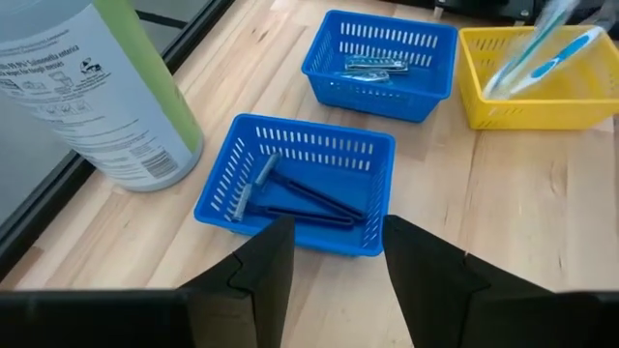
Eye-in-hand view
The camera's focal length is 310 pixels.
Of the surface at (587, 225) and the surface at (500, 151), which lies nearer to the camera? surface at (587, 225)
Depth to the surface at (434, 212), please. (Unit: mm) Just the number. 304
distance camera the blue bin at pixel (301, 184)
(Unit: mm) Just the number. 316
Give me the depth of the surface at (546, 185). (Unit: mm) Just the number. 312
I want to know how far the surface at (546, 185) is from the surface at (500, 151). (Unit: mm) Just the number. 54
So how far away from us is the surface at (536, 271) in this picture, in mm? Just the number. 272
